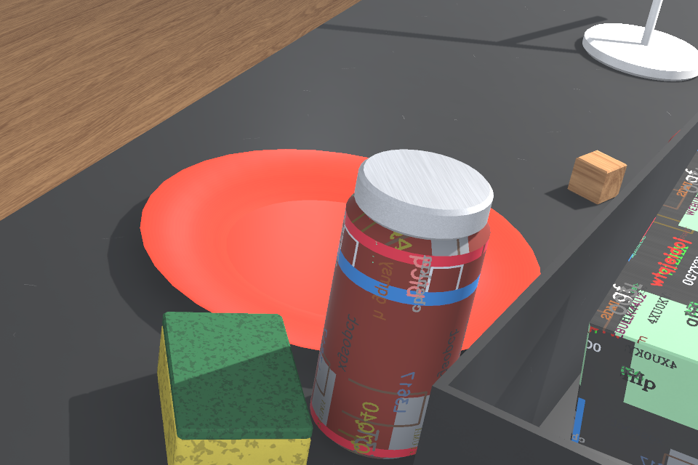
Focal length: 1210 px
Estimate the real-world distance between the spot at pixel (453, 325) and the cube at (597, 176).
The spot at pixel (453, 325) and the cube at (597, 176) sit about 343 mm from each other.
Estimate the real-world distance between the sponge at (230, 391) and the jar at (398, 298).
The sponge at (230, 391) and the jar at (398, 298) sit about 87 mm from each other.
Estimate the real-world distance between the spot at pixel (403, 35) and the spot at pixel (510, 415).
The spot at pixel (403, 35) and the spot at pixel (510, 415) sit about 723 mm from each other.
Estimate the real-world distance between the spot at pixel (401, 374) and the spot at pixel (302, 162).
The spot at pixel (401, 374) and the spot at pixel (302, 162) sit about 292 mm from each other.
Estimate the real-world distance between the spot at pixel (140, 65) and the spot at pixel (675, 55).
The spot at pixel (140, 65) and the spot at pixel (675, 55) sit about 1642 mm from each other.
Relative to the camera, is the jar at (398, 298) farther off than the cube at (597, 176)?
no
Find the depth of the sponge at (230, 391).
The distance between the lens and the sponge at (230, 391) is 539 mm.
